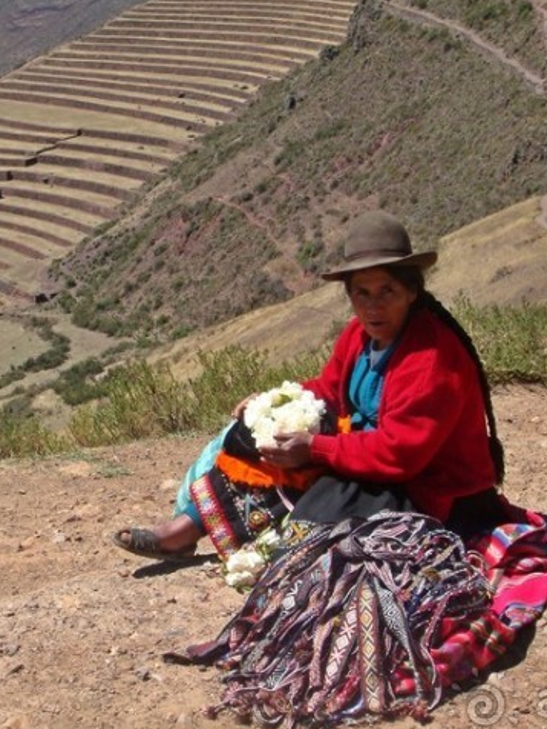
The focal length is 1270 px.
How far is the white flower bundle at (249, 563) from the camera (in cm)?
461.3
